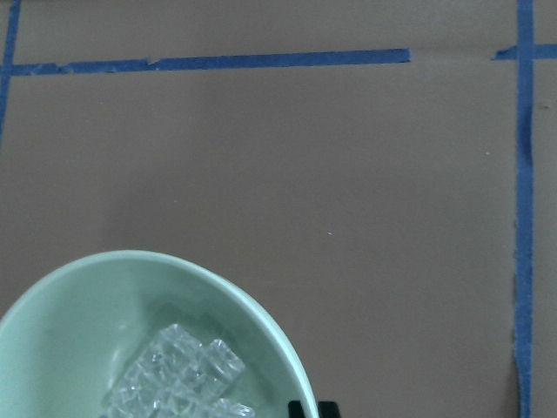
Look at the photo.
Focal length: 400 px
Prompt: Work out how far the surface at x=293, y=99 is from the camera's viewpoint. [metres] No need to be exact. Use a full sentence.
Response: In this image, the depth of the surface at x=293, y=99 is roughly 0.29 metres.

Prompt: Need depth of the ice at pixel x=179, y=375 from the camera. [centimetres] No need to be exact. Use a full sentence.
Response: Looking through the camera, the ice at pixel x=179, y=375 is about 21 centimetres away.

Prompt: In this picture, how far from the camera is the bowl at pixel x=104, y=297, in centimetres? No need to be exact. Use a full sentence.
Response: The estimated depth of the bowl at pixel x=104, y=297 from the camera is 20 centimetres.

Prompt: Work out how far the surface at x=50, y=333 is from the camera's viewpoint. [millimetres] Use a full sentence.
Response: The distance between the lens and the surface at x=50, y=333 is 197 millimetres.

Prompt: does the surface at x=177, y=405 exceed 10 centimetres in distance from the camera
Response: Yes.

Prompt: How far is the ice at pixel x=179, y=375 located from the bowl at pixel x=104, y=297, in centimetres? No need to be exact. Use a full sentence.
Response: The Euclidean distance from the ice at pixel x=179, y=375 to the bowl at pixel x=104, y=297 measures 6 centimetres.

